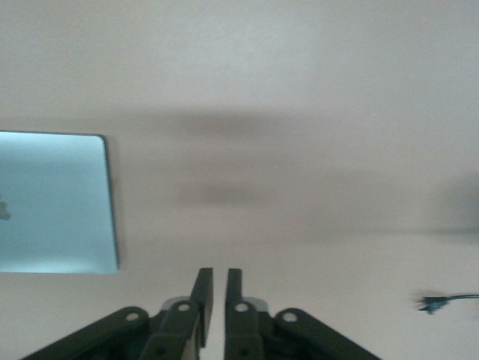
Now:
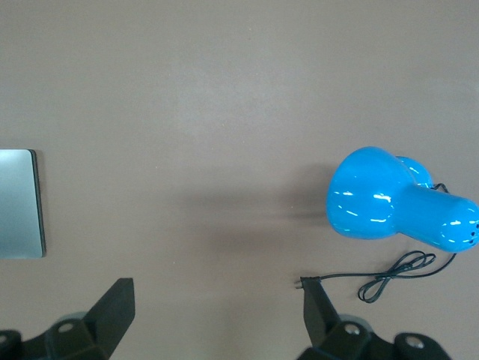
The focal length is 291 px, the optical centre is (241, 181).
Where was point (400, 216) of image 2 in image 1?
out of view
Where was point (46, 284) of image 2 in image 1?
[120, 300]
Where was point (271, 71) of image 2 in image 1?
[456, 40]
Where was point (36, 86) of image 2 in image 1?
[108, 41]
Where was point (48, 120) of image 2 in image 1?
[125, 94]
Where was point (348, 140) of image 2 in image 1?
out of view
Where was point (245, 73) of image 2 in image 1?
[419, 41]
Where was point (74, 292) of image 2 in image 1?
[154, 308]
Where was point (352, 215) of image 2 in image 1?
out of view
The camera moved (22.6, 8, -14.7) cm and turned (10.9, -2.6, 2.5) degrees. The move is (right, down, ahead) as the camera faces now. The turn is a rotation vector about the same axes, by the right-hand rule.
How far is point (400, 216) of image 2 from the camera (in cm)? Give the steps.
Match in image 1: out of view, so can't triangulate
Estimated depth: about 28.5 cm
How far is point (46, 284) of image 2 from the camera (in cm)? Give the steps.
Match in image 1: (120, 300)
Lens distortion: small
Without the rotation = (120, 300) rotated by (-10.9, 2.6, -2.5) degrees = (130, 374)
Disparity in y = 374 - 284 = 90 px
Pixels from centre = 374 - 181 = 193 px
Depth = (focal length * move down - pixels from centre * move ahead) / disparity = (291 * 8 - 193 * (-14.7)) / 90 = (2328 - (-2837.1)) / 90 = 5165.1 / 90 = 57.4 cm
